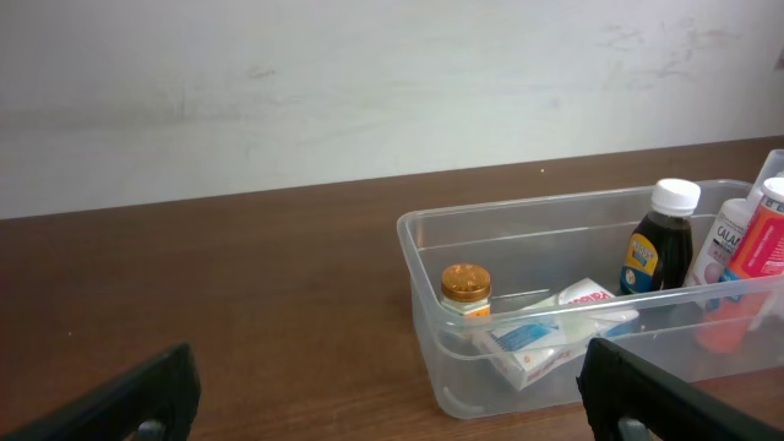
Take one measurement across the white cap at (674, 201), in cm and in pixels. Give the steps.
Physical size ≈ 2.9 cm
Edges: (672, 214), (679, 179)
Size in pixels = √((679 - 672)² + (214 - 179)²) = 36 px
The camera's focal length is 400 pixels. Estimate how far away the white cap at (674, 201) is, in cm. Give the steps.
Depth = focal length · physical size / size in pixels = 400 · 2.9 / 36 = 32.2 cm
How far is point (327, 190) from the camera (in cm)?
60.7
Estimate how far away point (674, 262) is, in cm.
32.1
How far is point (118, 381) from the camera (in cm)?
7.2
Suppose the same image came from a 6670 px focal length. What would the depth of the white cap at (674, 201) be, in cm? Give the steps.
Depth = focal length · physical size / size in pixels = 6670 · 2.9 / 36 = 537.3 cm
